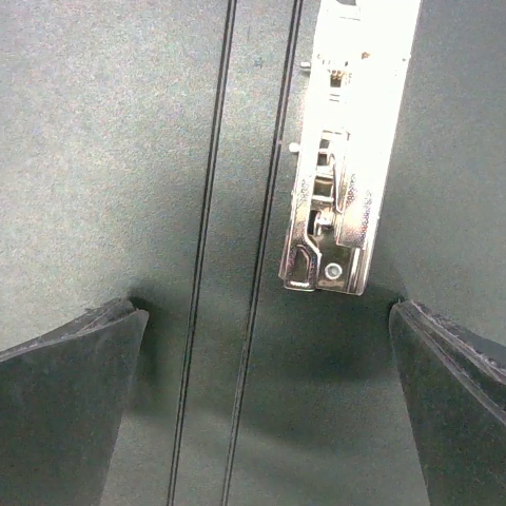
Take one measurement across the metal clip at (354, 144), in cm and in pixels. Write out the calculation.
True span ≈ 2.8 cm
Edges: (301, 134), (390, 151)
Span in the image = √((390 − 301)² + (151 − 134)²) = 91 px
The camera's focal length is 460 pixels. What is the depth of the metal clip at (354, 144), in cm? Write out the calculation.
Distance from the camera = focal length × true span ÷ span in the image = 460 × 2.8 ÷ 91 = 14.2 cm
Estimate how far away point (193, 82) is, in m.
0.143
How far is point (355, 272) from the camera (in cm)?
15.0
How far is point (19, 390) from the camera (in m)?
0.080
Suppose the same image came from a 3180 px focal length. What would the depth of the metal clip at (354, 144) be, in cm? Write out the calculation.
Distance from the camera = focal length × true span ÷ span in the image = 3180 × 2.8 ÷ 91 = 97.8 cm
